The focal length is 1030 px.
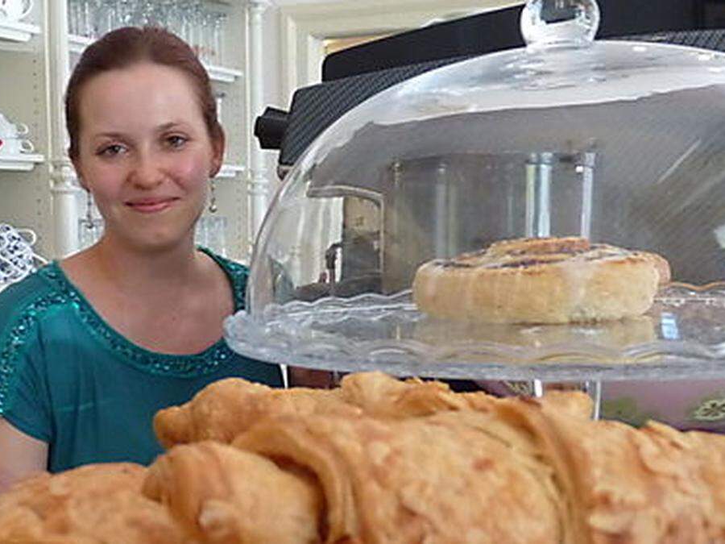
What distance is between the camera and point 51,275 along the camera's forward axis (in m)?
1.32

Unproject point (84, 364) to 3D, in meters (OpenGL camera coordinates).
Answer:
(-0.34, -0.11, -1.27)

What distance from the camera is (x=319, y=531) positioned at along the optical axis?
308mm

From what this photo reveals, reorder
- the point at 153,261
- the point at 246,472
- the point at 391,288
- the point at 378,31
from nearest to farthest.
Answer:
1. the point at 246,472
2. the point at 391,288
3. the point at 153,261
4. the point at 378,31

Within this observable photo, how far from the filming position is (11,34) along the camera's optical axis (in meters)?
2.51

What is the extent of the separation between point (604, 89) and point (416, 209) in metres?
0.16

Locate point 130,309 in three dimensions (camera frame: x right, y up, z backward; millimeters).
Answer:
(-295, -47, -1323)

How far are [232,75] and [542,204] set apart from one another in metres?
2.79

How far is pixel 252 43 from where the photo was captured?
3.44 meters

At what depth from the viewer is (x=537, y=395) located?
0.58 metres

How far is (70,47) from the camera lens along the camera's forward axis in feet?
9.04

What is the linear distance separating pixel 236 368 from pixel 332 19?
2.35 meters

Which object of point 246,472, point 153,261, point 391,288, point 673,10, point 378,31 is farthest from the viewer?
point 378,31

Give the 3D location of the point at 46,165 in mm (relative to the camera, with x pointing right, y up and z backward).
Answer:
(-801, 270, -2632)

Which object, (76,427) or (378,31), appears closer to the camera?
(76,427)

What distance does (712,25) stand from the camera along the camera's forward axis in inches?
41.0

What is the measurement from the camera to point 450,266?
2.18 ft

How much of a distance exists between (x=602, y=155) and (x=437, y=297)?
181 millimetres

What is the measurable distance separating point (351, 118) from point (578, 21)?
0.64ft

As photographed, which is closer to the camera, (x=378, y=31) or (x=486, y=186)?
(x=486, y=186)

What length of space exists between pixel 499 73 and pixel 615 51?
0.29 feet

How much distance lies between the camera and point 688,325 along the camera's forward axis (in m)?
0.61

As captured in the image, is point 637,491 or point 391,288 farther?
point 391,288
